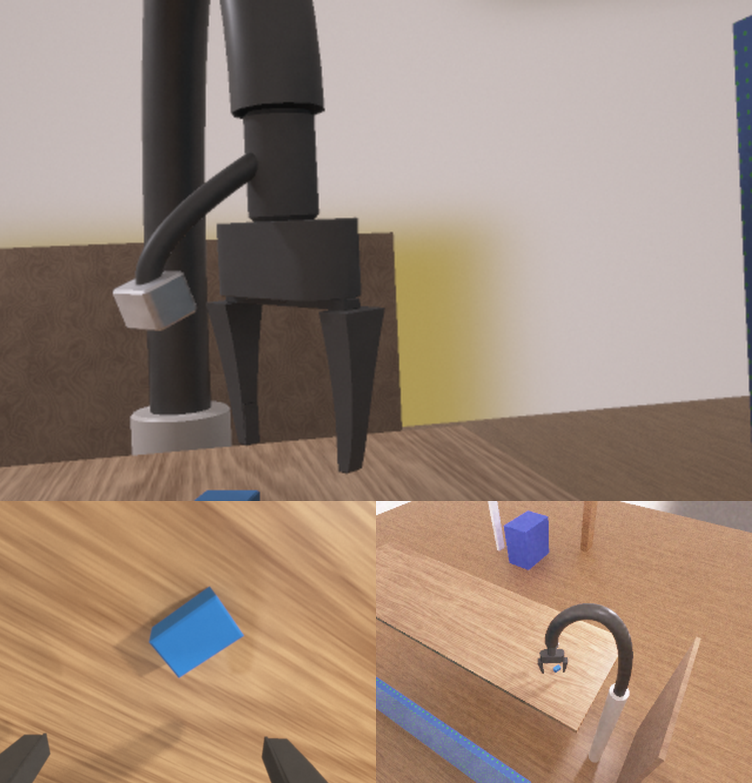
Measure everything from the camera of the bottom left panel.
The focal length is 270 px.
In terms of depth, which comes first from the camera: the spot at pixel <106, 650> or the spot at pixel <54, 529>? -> the spot at pixel <54, 529>
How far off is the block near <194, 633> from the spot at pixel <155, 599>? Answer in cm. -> ~2.9 cm
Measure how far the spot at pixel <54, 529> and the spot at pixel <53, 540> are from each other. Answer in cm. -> ~0.4 cm
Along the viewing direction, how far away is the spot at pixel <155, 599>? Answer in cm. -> ~12.6 cm
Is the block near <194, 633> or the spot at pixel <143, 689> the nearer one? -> the block near <194, 633>
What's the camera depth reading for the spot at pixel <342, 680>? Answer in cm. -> ~14.8 cm
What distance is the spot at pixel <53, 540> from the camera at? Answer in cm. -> ~11.3 cm
